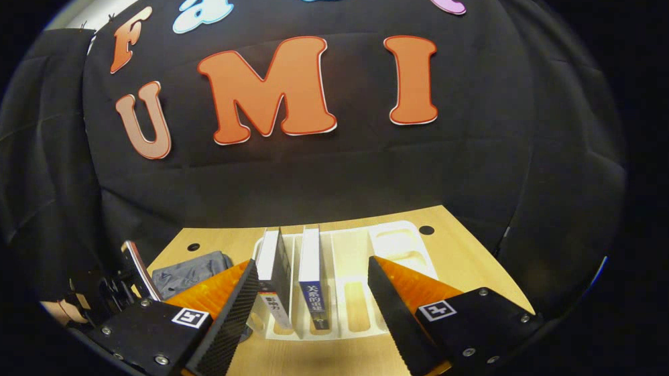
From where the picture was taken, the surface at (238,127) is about 57.1 cm away.
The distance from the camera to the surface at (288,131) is 60.2 cm.
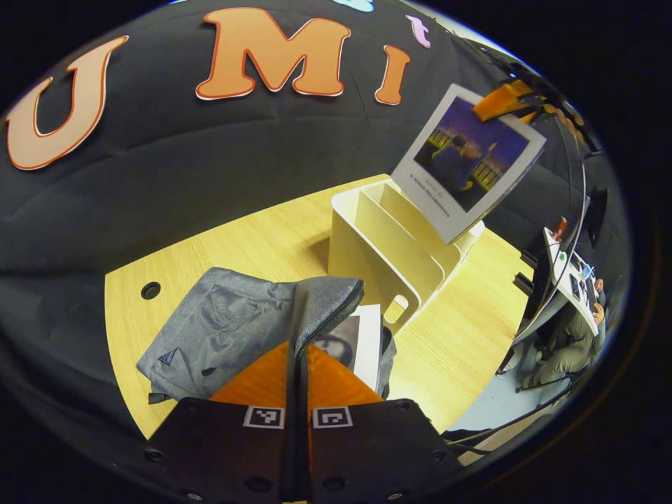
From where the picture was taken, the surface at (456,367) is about 35.4 cm away.
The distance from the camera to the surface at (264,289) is 40.1 cm.
